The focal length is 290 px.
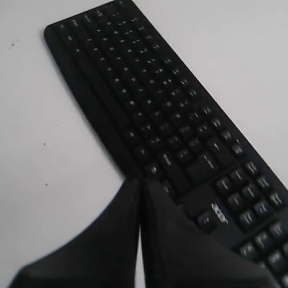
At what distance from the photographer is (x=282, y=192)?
0.321 m

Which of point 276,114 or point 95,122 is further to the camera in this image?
point 276,114

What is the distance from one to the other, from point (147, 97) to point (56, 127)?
0.387 ft

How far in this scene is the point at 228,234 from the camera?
11.74 inches

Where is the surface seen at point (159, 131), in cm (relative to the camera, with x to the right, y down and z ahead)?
(1.8, -1.5, 34.1)

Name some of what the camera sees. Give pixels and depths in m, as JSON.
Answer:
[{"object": "keyboard", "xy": [143, 107], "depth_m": 0.354}]

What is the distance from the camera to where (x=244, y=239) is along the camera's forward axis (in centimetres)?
29.6

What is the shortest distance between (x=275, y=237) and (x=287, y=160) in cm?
10.6

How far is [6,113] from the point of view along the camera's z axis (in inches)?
14.16

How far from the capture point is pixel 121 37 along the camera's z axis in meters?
0.402

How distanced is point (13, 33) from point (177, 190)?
0.320m

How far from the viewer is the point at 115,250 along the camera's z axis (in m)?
0.065

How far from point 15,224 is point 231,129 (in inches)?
10.15

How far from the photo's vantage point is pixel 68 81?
37.4cm

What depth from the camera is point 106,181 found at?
1.089 ft

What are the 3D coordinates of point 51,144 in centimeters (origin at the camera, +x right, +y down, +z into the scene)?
(-10.9, 0.0, 34.7)

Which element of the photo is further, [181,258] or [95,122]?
[95,122]

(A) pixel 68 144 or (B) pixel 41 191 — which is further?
(A) pixel 68 144
